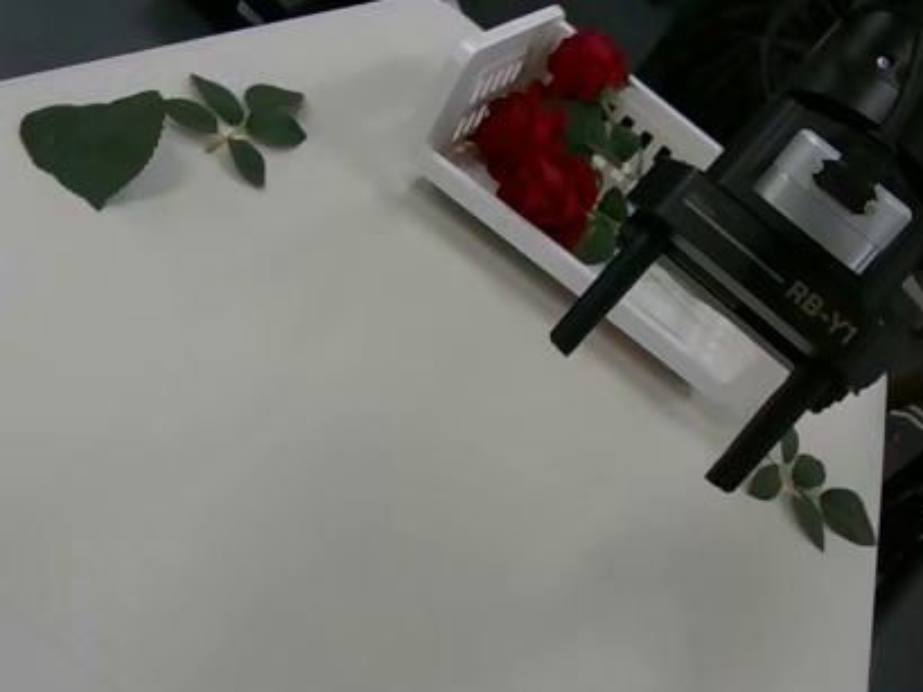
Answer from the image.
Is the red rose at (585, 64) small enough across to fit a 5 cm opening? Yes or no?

No.

